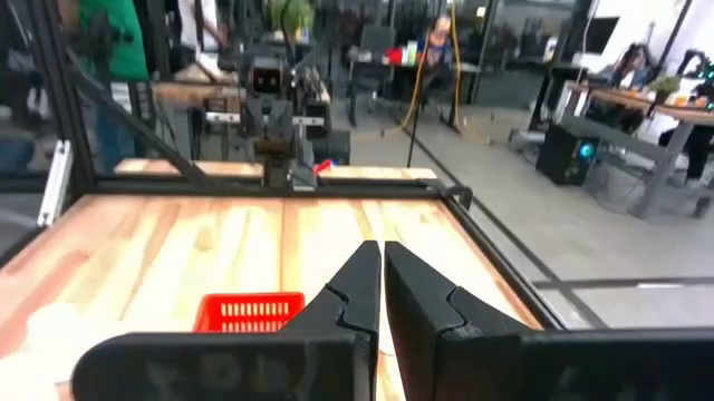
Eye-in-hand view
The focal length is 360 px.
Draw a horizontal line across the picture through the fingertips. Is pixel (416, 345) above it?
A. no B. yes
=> A
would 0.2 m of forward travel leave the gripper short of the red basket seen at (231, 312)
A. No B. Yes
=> B
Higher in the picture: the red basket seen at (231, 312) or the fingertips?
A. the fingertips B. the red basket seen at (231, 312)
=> A
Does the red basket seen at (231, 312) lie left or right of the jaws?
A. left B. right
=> A
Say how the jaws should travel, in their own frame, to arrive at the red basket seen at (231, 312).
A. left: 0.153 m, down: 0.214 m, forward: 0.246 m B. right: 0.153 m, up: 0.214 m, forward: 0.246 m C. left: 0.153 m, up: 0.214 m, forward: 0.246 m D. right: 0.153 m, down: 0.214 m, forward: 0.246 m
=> A
